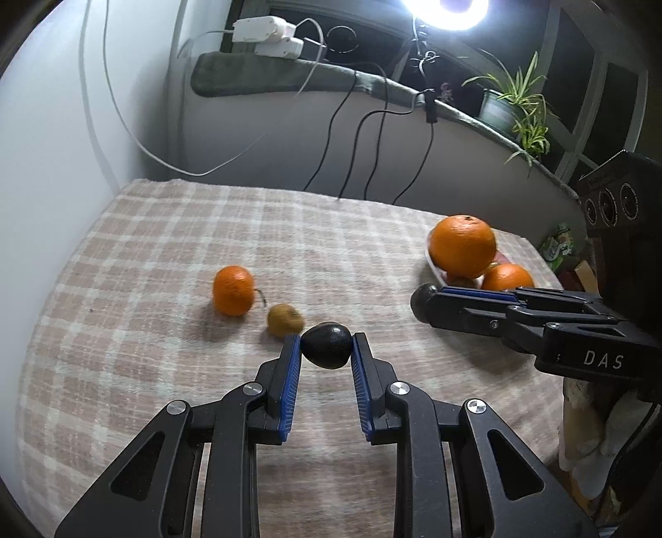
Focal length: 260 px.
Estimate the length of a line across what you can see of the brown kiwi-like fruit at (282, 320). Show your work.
Physical span ≈ 2.7 cm
Endpoints: (267, 326), (301, 314)
Span in pixels = √((301 − 267)² + (326 − 314)²) = 36 px
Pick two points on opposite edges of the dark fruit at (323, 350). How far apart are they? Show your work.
Physical span ≈ 2.3 cm
Endpoints: (317, 366), (335, 322)
Span in pixels = √((335 − 317)² + (366 − 322)²) = 48 px
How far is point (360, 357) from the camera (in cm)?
10.1
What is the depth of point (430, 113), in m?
0.387
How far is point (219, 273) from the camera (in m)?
0.176
